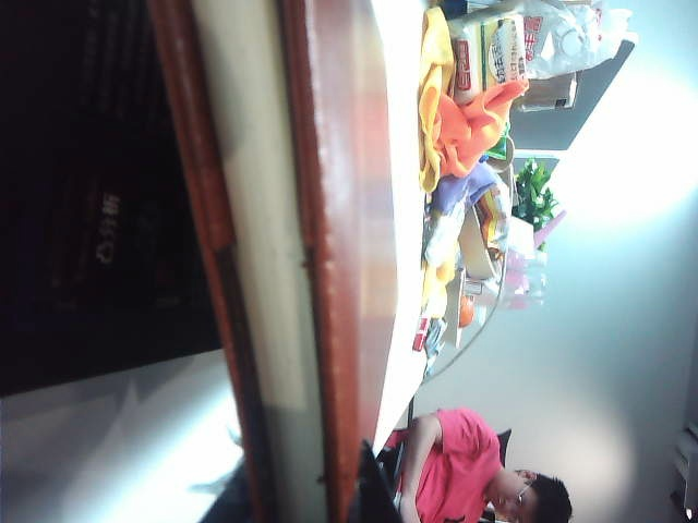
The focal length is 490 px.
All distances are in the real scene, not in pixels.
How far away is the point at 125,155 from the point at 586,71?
1.28 meters

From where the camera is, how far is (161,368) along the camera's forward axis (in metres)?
0.20

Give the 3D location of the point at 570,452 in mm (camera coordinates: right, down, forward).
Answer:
(2075, 1855, 4859)

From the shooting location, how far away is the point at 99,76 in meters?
0.13

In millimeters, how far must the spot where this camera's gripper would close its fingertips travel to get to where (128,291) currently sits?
86

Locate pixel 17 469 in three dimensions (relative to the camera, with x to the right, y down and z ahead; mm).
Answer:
(-99, 60, 144)

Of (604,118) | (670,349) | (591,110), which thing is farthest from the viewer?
(670,349)

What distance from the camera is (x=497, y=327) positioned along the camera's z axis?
4602mm

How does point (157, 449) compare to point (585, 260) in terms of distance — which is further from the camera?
point (585, 260)

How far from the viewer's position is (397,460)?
5.870ft

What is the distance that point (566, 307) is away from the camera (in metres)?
4.52

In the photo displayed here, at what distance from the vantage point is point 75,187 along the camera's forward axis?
128 mm

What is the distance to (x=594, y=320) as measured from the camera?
14.904 ft

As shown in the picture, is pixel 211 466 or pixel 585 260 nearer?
pixel 211 466

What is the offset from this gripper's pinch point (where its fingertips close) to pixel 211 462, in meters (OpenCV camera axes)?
(-0.064, 0.062, 0.154)

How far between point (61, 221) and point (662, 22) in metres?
4.96

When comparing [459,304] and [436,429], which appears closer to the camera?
[459,304]

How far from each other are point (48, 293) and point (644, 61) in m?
4.86

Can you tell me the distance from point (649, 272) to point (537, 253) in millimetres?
3714

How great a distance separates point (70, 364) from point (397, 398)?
2.141 ft

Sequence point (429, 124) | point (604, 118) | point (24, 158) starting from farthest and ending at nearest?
point (604, 118) → point (429, 124) → point (24, 158)

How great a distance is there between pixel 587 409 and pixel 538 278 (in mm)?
3955

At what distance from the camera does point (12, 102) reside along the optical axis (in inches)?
4.30

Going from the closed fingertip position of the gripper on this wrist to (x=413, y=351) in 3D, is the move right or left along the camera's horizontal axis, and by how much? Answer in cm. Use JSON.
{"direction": "right", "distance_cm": 10.5}

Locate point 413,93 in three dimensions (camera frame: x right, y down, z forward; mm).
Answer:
(72, -222, 647)

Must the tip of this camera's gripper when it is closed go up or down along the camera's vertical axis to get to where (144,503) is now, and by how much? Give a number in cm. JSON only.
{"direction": "down", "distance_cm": 6.0}

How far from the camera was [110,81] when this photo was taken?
0.442 feet
